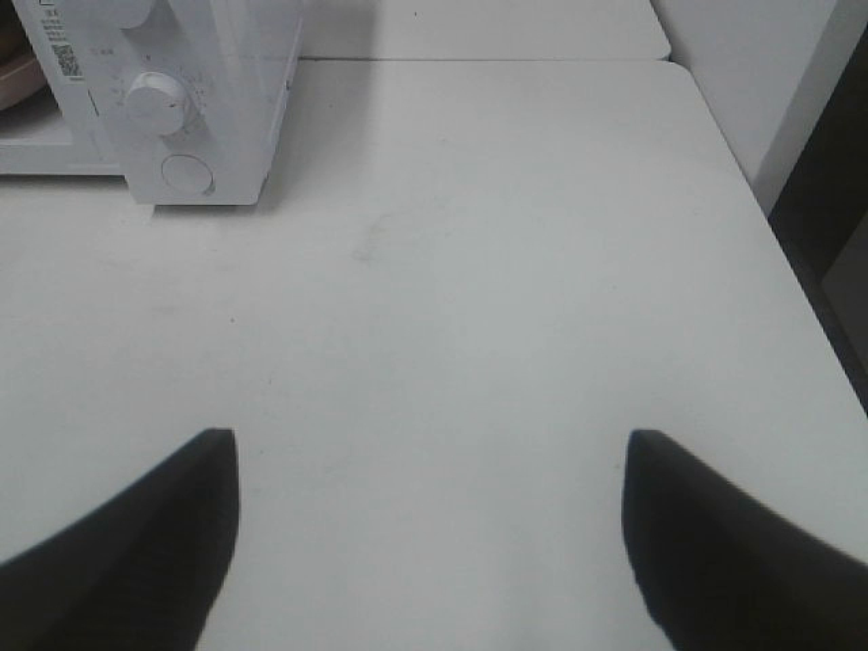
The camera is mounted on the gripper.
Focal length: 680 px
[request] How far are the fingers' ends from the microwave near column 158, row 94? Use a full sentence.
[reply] The distance separating the microwave near column 158, row 94 from the fingertips is 390 mm.
